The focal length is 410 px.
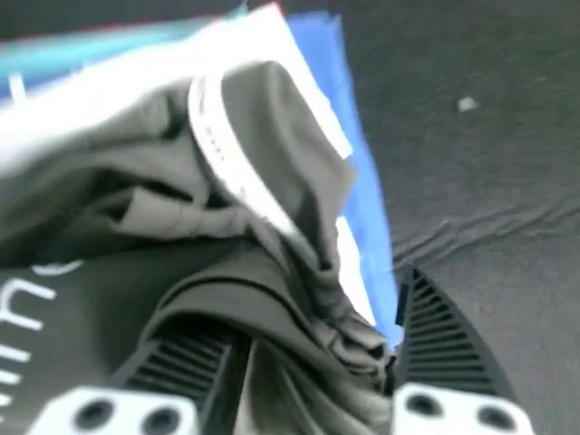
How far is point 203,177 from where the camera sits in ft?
0.437

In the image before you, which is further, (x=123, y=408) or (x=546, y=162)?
(x=546, y=162)

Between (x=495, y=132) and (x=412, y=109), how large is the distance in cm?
5.0

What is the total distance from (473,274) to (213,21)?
18.9 cm

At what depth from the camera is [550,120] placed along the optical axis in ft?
0.766

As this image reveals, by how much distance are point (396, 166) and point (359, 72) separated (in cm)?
5.2

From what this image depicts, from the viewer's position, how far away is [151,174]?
130mm

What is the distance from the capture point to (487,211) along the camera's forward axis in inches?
8.96

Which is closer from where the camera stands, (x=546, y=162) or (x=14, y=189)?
(x=14, y=189)

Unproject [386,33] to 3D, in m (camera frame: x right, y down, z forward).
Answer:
(0.053, -0.093, 0.216)

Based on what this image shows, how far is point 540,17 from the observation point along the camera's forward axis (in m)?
0.232

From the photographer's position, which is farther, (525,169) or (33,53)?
(525,169)

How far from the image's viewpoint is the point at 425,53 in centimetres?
22.0

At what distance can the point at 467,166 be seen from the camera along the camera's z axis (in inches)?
8.87

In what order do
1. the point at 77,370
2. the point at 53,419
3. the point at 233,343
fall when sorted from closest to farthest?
1. the point at 53,419
2. the point at 233,343
3. the point at 77,370

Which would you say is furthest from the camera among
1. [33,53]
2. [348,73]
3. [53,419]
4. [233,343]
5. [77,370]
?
[348,73]

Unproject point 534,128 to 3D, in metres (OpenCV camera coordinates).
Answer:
(0.139, -0.047, 0.232)

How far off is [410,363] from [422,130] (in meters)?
0.160

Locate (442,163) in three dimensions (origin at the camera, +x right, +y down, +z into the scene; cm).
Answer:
(8.5, -2.6, 22.3)

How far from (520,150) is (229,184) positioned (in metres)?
0.181

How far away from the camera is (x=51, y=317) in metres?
0.122

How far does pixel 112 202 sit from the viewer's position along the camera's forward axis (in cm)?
12.8
